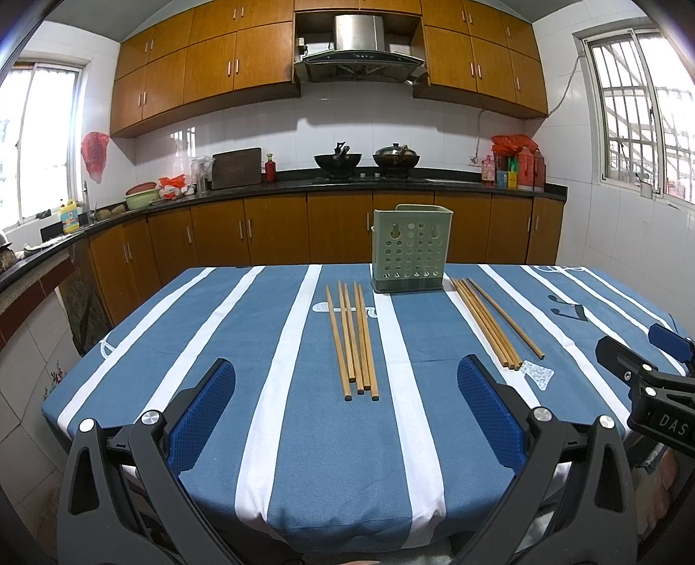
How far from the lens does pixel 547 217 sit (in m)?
1.576

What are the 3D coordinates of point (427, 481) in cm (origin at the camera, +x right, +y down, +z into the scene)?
(6.2, 15.3, 15.7)

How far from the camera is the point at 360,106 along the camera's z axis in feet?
5.791

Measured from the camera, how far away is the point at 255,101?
166.3cm

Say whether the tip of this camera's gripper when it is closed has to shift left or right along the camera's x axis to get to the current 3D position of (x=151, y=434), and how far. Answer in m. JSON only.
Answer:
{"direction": "left", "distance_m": 0.058}

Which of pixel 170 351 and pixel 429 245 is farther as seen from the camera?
pixel 429 245

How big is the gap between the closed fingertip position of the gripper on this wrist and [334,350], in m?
0.198

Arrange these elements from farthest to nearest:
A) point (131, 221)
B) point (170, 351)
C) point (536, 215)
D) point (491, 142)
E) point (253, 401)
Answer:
point (491, 142)
point (536, 215)
point (131, 221)
point (170, 351)
point (253, 401)

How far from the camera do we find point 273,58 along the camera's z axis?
1.275m

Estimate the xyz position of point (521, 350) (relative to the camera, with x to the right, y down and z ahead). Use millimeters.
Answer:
(233, 91, 293)

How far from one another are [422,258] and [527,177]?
193.1 cm

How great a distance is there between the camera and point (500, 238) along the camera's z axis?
1634mm

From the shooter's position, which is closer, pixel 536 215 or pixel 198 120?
pixel 536 215

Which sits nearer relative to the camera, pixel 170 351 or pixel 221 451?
pixel 221 451

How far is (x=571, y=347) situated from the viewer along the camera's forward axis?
27.9 cm

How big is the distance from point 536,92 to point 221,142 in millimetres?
2655

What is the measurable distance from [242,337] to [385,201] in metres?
1.350

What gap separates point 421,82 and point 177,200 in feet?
6.442

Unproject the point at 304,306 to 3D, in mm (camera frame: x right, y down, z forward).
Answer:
(-68, 39, 429)

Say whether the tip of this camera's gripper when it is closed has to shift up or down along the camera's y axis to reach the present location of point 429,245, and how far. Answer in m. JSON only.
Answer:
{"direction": "up", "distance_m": 0.097}

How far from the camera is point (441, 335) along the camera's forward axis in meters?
0.343

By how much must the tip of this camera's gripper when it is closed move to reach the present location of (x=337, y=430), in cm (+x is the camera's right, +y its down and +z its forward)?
(-0.8, 9.7, 8.2)

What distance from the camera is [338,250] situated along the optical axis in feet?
5.327

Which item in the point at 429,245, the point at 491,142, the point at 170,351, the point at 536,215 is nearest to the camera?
the point at 170,351

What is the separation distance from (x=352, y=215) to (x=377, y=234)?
115.9 centimetres

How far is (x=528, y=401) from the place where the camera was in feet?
0.704

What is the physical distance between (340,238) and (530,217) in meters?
1.388
